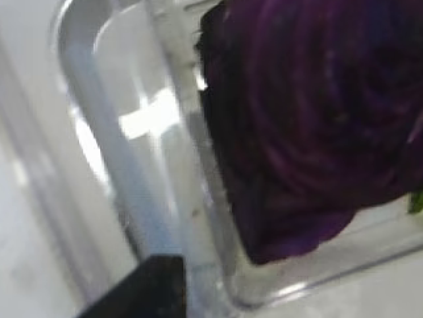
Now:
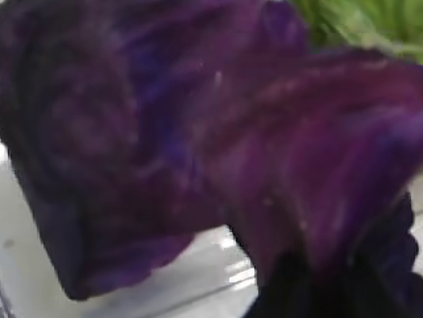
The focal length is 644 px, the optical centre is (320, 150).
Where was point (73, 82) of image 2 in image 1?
[273, 68]
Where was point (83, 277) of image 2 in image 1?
[264, 245]
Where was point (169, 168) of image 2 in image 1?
[347, 147]
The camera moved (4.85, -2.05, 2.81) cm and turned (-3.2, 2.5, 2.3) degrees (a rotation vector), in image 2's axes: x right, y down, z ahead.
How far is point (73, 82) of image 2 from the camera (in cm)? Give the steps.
In image 1: (273, 68)
Lens distortion: small
With the camera's turn undone = (273, 68) rotated by (3.2, -2.5, -2.3) degrees = (240, 33)
Parallax in x = 240 - 73 = 167 px
Pixels from centre = 240 - 320 = -80 px
Depth = (focal length · move right - pixels from centre · move ahead) / parallax = (644 · 4.85 - (-80) · 2.81) / 167 = (3123.4 - (-224.8)) / 167 = 3348.2 / 167 = 20.0 cm
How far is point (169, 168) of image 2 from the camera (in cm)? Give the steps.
In image 1: (347, 147)
Lens distortion: small
With the camera's turn undone = (347, 147) rotated by (3.2, -2.5, -2.3) degrees = (318, 110)
Parallax in x = 318 - 169 = 149 px
Pixels from centre = 318 - 320 = -2 px
Depth = (focal length · move right - pixels from centre · move ahead) / parallax = (644 · 4.85 - (-2) · 2.81) / 149 = (3123.4 - (-5.62)) / 149 = 3129.02 / 149 = 21.0 cm
